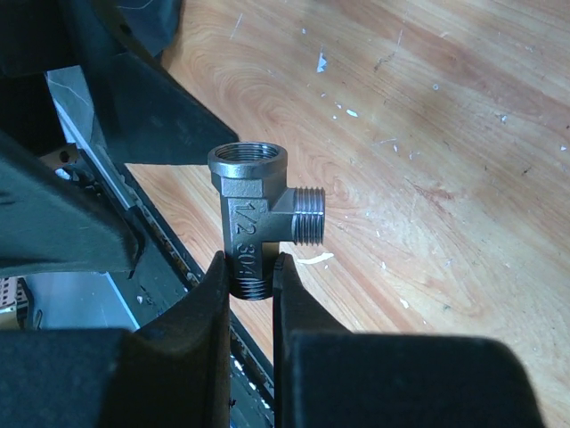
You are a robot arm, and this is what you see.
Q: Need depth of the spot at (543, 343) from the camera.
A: about 19.6 centimeters
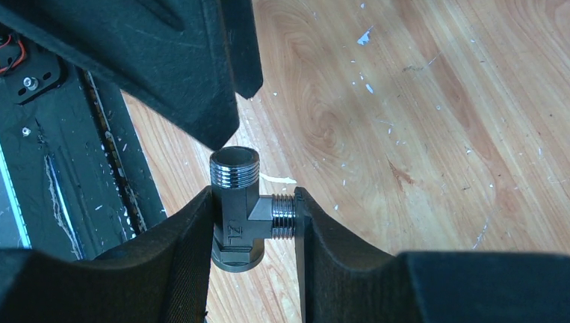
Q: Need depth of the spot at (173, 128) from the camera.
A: about 29.7 centimeters
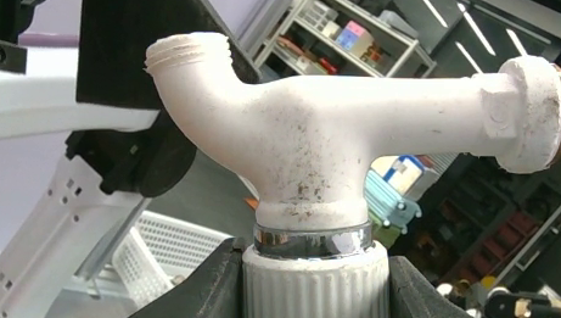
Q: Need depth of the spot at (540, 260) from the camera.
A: about 375.2 centimeters
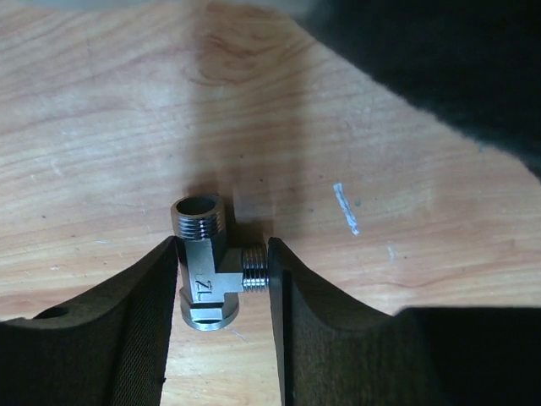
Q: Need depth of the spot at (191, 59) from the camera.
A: about 11.7 centimeters
